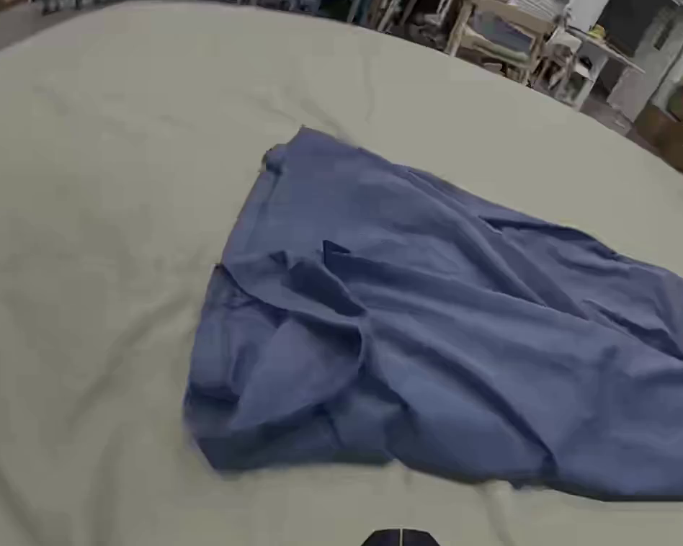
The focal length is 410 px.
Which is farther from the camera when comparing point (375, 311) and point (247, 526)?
point (375, 311)

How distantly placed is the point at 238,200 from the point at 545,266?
28.5 cm

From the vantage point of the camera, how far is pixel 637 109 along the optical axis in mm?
4975

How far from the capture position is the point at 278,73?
0.605 m

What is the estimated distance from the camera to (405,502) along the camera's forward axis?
18.6cm

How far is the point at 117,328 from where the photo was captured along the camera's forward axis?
23.5 centimetres

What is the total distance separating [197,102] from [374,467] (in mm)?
475

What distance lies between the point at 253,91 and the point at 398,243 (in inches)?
13.79

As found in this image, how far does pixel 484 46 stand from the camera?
235.1 centimetres

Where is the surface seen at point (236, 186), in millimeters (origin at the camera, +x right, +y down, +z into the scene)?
(-94, -79, 361)

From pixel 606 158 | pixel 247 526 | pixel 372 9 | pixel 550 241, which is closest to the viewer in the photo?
pixel 247 526

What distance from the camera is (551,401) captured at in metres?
0.230

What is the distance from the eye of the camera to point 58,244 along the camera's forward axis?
27.8 centimetres

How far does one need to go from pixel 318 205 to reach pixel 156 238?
13.2cm

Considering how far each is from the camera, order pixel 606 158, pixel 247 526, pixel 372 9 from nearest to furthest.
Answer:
pixel 247 526
pixel 606 158
pixel 372 9

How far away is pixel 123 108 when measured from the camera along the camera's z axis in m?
0.454

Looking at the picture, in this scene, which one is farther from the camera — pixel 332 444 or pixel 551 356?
pixel 551 356

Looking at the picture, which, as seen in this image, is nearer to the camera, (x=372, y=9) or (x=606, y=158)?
(x=606, y=158)

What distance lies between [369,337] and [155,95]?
45.7 centimetres

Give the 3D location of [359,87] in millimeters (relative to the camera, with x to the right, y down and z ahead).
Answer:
(21, -297, 621)

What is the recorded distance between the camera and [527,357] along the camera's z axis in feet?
0.822

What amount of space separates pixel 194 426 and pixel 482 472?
16.0cm

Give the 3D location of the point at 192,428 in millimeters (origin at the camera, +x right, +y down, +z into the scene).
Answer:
(-81, 79, 199)
